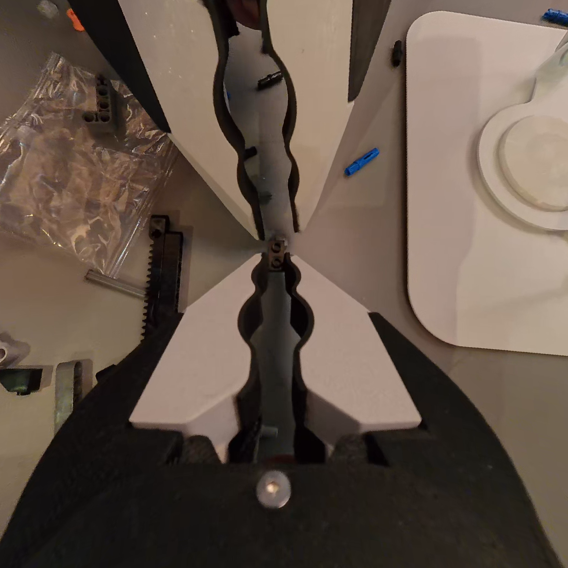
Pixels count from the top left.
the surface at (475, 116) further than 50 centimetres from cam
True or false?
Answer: False
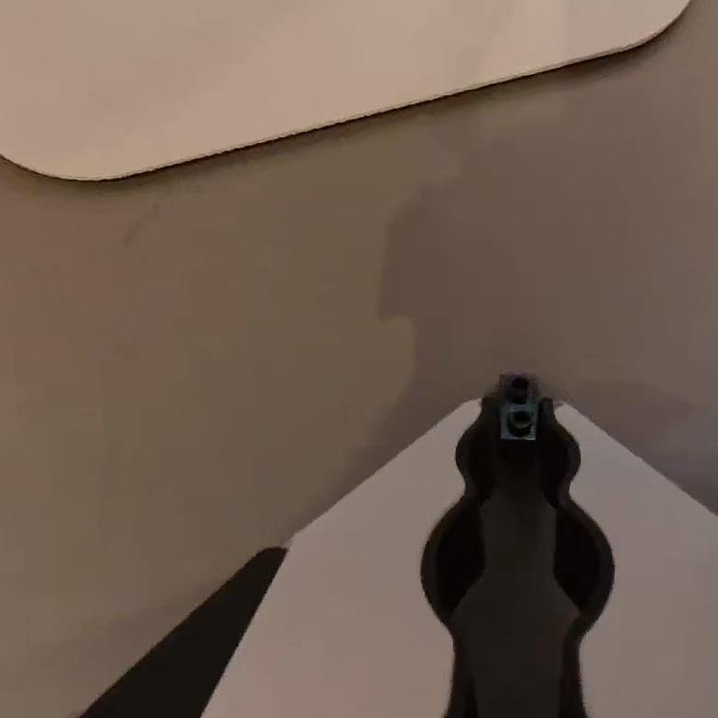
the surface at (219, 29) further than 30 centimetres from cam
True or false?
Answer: False
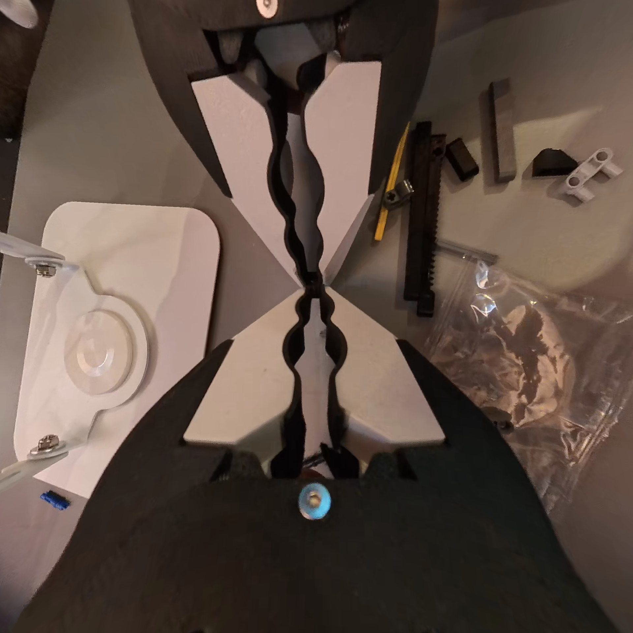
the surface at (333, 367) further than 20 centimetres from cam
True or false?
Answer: False
